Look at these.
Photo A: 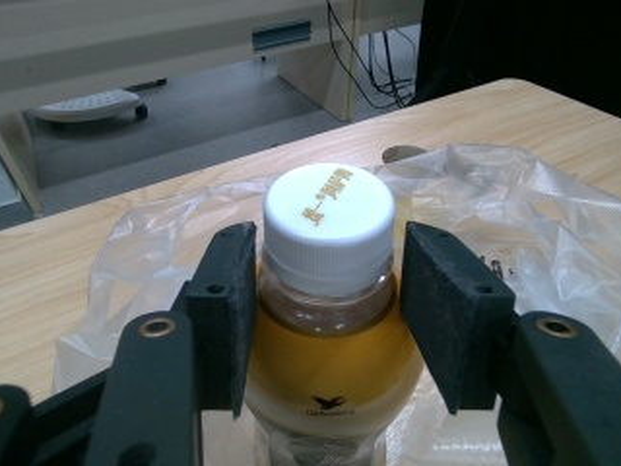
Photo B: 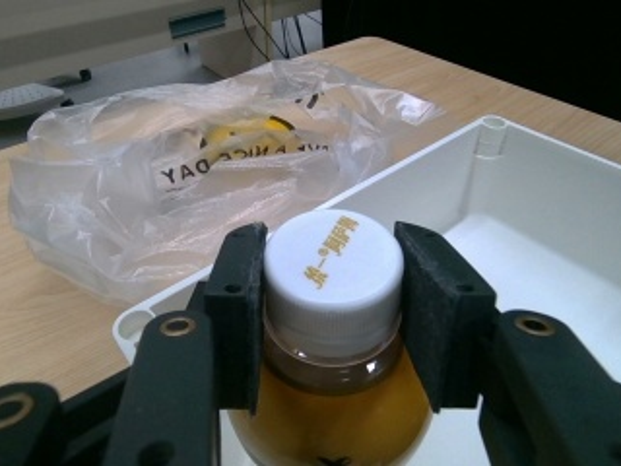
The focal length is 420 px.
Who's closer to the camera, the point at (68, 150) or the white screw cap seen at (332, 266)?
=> the white screw cap seen at (332, 266)
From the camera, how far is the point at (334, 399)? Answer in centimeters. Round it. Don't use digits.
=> nine centimetres
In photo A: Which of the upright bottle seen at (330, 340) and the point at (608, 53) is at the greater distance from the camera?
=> the point at (608, 53)
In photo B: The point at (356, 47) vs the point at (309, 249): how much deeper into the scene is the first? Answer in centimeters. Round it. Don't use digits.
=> fifty-six centimetres
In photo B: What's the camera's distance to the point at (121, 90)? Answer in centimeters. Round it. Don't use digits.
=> one hundred eighty-nine centimetres
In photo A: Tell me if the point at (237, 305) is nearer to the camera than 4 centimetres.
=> no
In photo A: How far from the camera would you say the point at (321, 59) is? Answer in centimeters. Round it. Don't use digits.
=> one hundred sixty-eight centimetres
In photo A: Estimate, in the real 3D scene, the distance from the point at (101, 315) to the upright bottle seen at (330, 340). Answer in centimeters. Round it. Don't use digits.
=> eleven centimetres
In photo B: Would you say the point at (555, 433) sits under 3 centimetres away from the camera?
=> no
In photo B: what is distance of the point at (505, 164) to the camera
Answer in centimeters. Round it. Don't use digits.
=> thirty-two centimetres
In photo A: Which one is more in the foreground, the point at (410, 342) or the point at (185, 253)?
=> the point at (410, 342)
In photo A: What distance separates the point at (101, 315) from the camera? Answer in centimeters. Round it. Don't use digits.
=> sixteen centimetres
